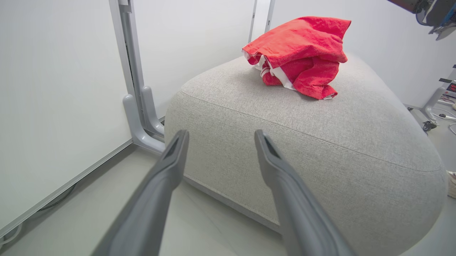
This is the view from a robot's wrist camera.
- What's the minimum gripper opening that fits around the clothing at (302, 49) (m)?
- Roughly 0.203 m.
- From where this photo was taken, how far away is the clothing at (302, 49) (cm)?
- 30.9 cm or so.
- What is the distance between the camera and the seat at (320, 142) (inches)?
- Estimated at 11.0 in.
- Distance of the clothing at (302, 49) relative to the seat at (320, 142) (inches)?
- Looks like 6.5 in.
